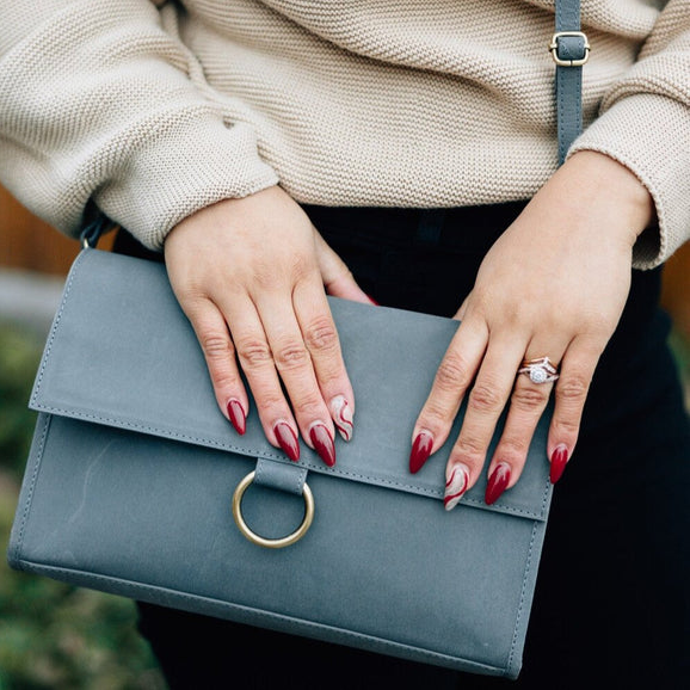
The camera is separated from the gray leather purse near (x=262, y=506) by 67 cm.
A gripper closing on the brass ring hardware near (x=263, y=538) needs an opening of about 4 cm.
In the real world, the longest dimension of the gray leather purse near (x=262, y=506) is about 25 cm.
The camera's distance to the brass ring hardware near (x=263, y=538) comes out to 67 cm.
